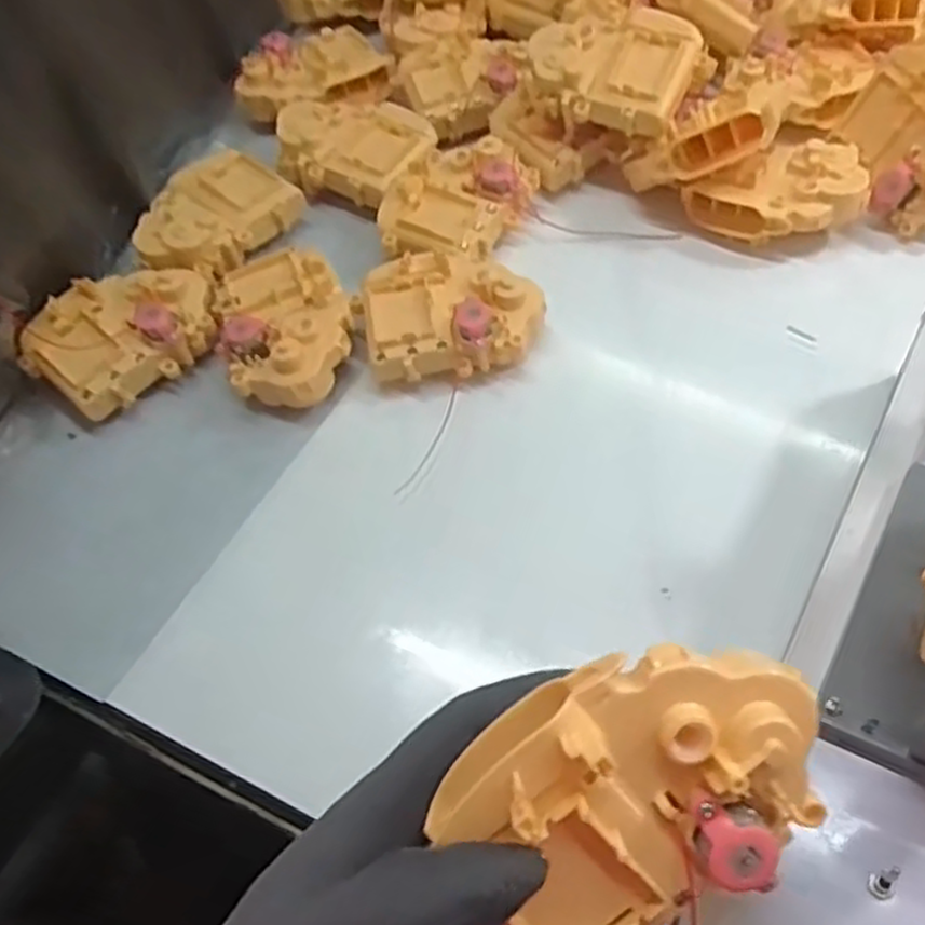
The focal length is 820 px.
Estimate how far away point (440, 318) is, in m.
0.436
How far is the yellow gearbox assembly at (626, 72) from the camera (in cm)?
48.4
